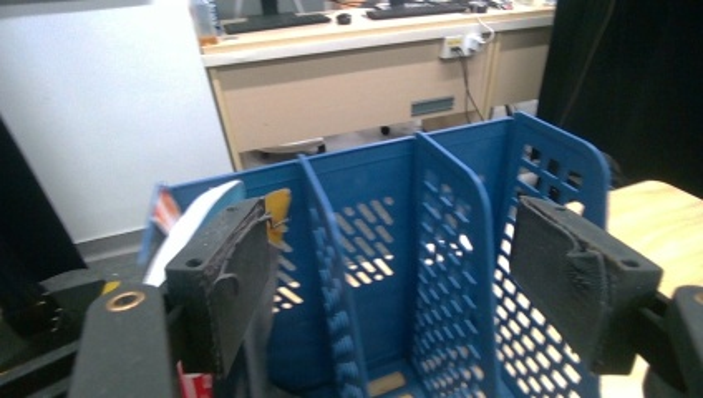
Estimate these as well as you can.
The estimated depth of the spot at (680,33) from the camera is 1.3 m.
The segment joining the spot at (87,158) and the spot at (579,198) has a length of 1.6 m.
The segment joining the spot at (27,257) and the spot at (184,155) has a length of 0.6 m.
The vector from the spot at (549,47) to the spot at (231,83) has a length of 1.3 m.
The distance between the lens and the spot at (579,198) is 0.2 m.
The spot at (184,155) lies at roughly 1.4 m from the camera.
